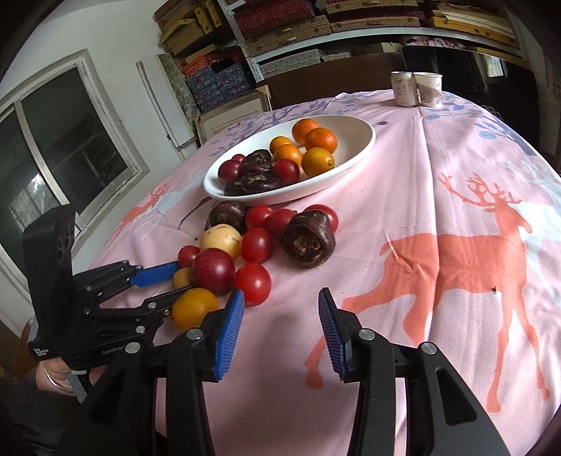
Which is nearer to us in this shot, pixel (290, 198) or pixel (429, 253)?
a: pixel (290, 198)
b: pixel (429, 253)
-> b
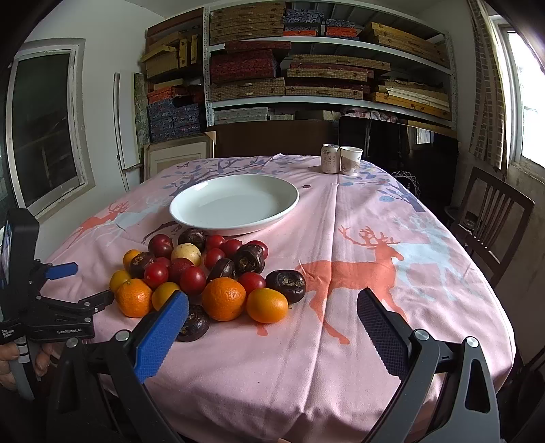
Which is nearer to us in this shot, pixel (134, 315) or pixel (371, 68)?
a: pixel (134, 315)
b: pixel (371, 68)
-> a
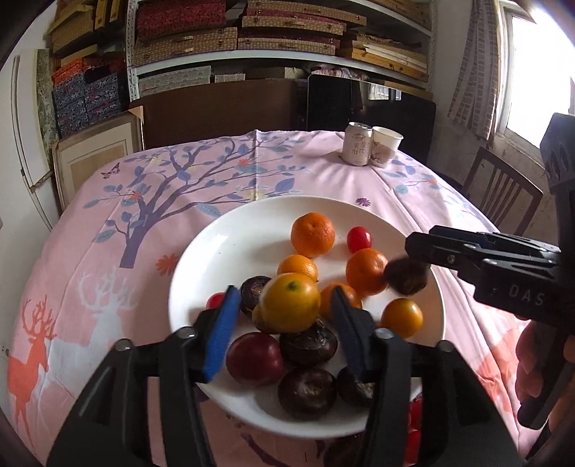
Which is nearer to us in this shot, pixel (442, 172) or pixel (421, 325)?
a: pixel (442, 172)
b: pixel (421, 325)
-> b
